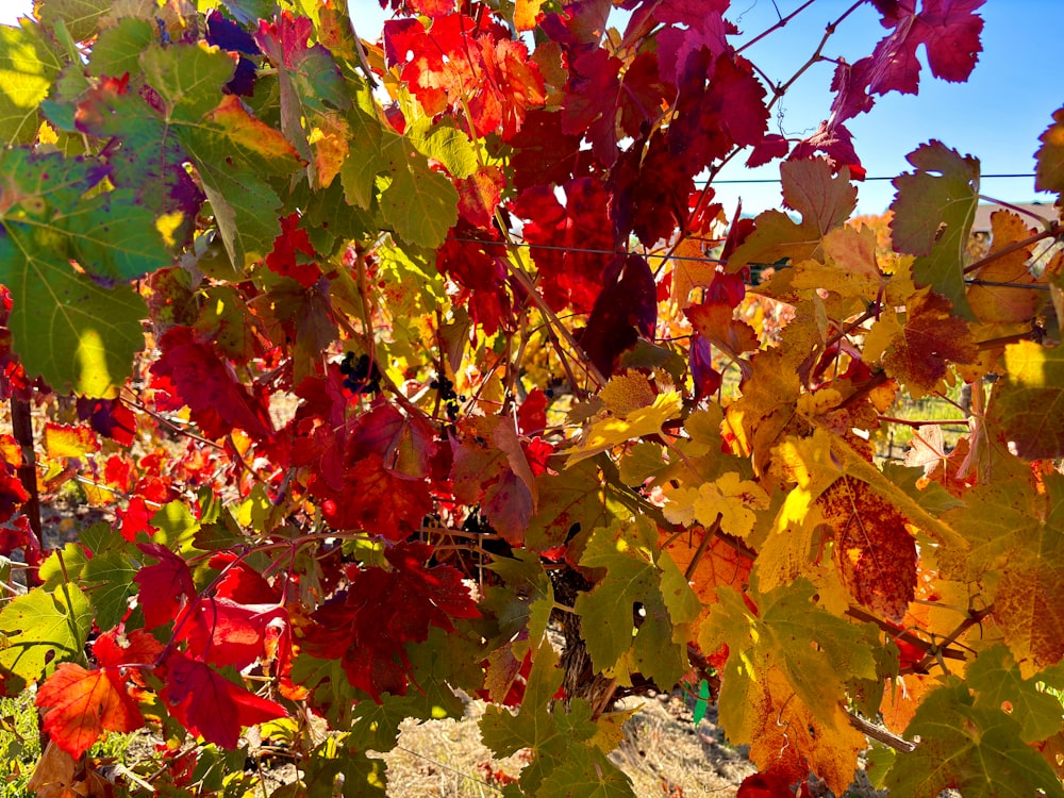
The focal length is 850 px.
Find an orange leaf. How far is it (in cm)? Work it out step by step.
Location: (870, 547)
Edge pixels: (841, 478), (902, 617)
Span in pixels = sqrt((902 - 841)**2 + (617 - 478)**2) = 152 px
Physical span ~ 9.8 cm
Distance from the camera = focal length * physical span / span in pixels = 850 * 9.8 / 152 = 54.8 cm
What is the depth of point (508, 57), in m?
0.732
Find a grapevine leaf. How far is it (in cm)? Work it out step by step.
Location: (221, 145)
Edge pixels: (175, 45), (270, 247)
Span in pixels = sqrt((270 - 175)**2 + (247 - 45)**2) = 223 px
Physical span ~ 14.1 cm
Distance from the camera = focal length * physical span / span in pixels = 850 * 14.1 / 223 = 53.7 cm
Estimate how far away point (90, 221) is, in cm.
46.7
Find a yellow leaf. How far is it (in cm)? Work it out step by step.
Location: (626, 427)
Edge pixels: (565, 463), (682, 399)
Span in pixels = sqrt((682 - 565)**2 + (463 - 399)**2) = 133 px
Physical span ~ 9.5 cm
Distance from the camera = focal length * physical span / span in pixels = 850 * 9.5 / 133 = 60.7 cm
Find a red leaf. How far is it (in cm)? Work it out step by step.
Location: (387, 617)
Edge pixels: (321, 658), (453, 568)
Span in pixels = sqrt((453 - 321)**2 + (658 - 568)**2) = 160 px
Physical span ~ 14.3 cm
Distance from the camera = focal length * physical span / span in pixels = 850 * 14.3 / 160 = 76.0 cm
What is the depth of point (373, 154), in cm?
68.1
